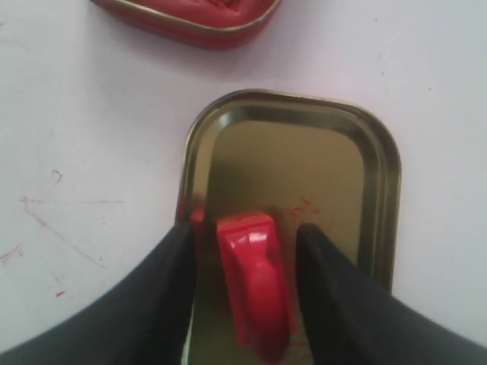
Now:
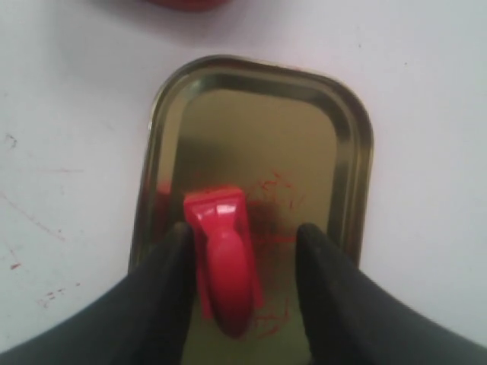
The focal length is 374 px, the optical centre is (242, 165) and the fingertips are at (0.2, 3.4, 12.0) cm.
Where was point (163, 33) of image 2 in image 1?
[195, 71]
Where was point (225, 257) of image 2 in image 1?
[258, 286]
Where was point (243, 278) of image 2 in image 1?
[276, 306]
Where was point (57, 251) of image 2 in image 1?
[99, 278]
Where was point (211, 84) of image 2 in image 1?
[240, 116]
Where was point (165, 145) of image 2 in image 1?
[198, 176]
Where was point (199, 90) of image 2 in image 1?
[230, 122]
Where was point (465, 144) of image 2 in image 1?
out of view
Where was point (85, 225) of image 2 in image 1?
[124, 253]
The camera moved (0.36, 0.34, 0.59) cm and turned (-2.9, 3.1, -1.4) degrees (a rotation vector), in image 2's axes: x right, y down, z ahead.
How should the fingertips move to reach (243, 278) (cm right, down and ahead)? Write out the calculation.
Same point in image 1: (276, 306)
Lens distortion: small
Corrected for the turn = (276, 306) rotated by (2.9, -3.1, 1.4) degrees = (252, 285)
Parallax in x = 252 - 243 = 9 px, too small to triangulate
Depth by eye ≈ 10.4 cm
Right of the camera = (x - centre x) * depth / focal length = (243 - 242) * 10.4 / 374 = 0.0 cm
Down from the camera = (y - centre y) * depth / focal length = (278 - 165) * 10.4 / 374 = 3.1 cm
Offset = (right, down, depth) - fingertips = (0.0, 3.1, 10.4) - (0.2, 3.4, 12.0) = (-0.2, -0.3, -1.6) cm
Would closing now pinch that exact spot? yes
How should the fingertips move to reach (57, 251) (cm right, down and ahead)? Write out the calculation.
Same point in image 1: (99, 278)
Lens distortion: small
Corrected for the turn = (99, 278) rotated by (2.9, -3.1, 1.4) degrees = (75, 256)
Parallax in x = 75 - 57 = 18 px
Pixels from centre = 75 - 242 = -167 px
Depth = (focal length * move right - pixels from centre * move ahead) / parallax = (374 * 0.36 - (-167) * 0.59) / 18 = (134.64 - (-98.53)) / 18 = 233.17 / 18 = 13.0 cm
Right of the camera = (x - centre x) * depth / focal length = (57 - 242) * 13.0 / 374 = -6.4 cm
Down from the camera = (y - centre y) * depth / focal length = (251 - 165) * 13.0 / 374 = 3.0 cm
Offset = (right, down, depth) - fingertips = (-6.4, 3.0, 13.0) - (0.2, 3.4, 12.0) = (-6.6, -0.4, 1.0) cm
Would closing now pinch that exact spot? no
